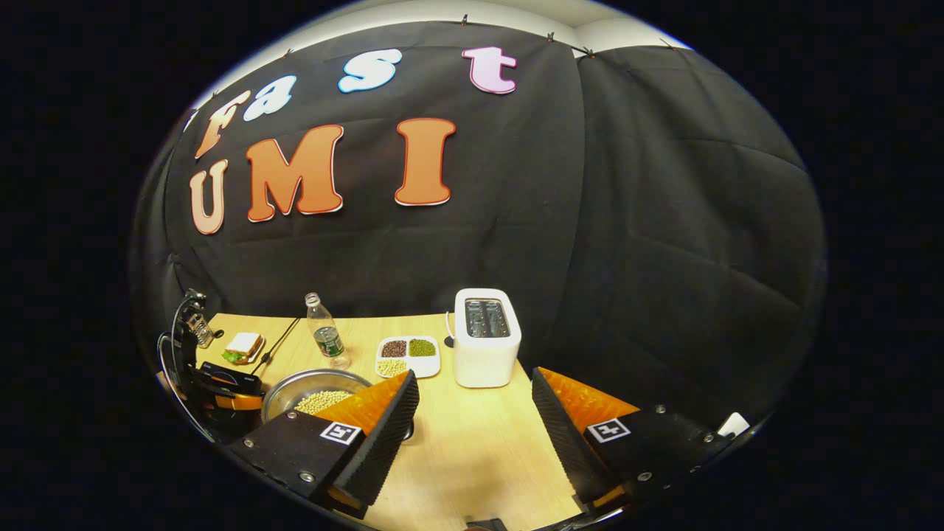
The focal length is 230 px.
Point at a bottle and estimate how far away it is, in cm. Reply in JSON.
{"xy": [322, 327], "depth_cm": 39.5}
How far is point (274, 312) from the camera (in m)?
0.639
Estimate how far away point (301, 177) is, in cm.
47.0
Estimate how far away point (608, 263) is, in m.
0.661
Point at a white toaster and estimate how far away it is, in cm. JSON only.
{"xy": [487, 321], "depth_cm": 44.2}
